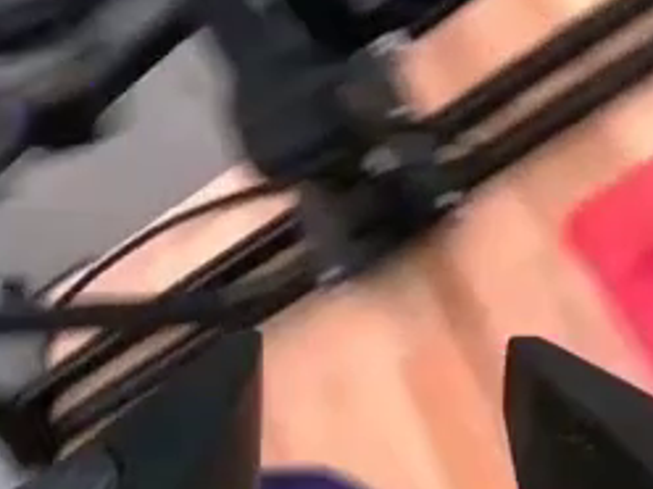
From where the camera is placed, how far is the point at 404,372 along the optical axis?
1.983 feet

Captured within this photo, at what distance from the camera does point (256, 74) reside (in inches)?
21.88

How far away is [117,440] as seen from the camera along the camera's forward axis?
0.074 metres

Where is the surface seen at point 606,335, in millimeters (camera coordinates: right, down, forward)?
(175, 56, 539)

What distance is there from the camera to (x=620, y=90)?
0.619 metres

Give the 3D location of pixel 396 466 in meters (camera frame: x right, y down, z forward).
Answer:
(0.046, 0.147, 0.572)

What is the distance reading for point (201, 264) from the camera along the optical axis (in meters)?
0.753

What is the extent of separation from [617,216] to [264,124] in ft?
0.763

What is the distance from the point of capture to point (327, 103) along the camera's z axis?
0.556 meters

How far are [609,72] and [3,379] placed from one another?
0.550m

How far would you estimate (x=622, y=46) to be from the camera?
0.632 m

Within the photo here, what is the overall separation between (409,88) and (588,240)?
0.257 meters

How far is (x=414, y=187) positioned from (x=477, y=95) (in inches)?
4.00

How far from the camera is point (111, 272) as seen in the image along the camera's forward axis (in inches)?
32.15

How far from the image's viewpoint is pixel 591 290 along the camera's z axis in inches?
22.04

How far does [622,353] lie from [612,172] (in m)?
0.136

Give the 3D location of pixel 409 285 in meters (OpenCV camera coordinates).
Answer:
(0.061, 0.030, 0.640)

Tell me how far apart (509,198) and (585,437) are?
1.836ft
